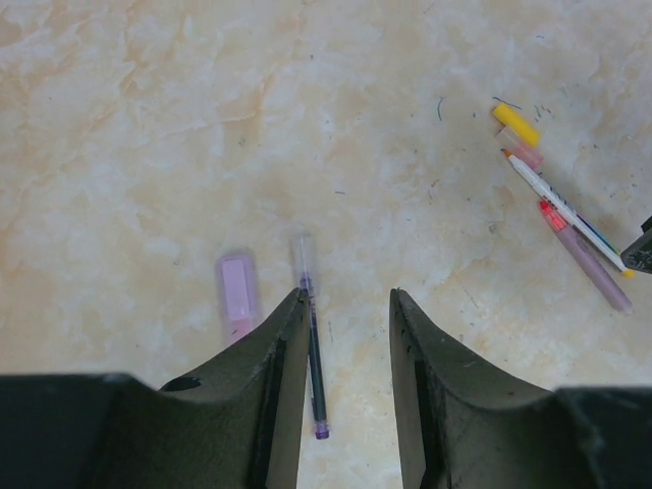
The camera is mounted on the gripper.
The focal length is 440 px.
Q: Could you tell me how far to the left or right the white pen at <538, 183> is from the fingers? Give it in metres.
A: right: 0.143 metres
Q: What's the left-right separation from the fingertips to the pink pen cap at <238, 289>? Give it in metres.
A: left: 0.076 metres
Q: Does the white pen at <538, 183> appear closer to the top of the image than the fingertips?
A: yes
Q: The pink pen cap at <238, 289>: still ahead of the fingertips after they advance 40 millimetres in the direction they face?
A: yes
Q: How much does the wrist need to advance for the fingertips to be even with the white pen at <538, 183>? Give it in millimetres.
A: 170 millimetres
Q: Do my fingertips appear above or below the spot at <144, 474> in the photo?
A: above
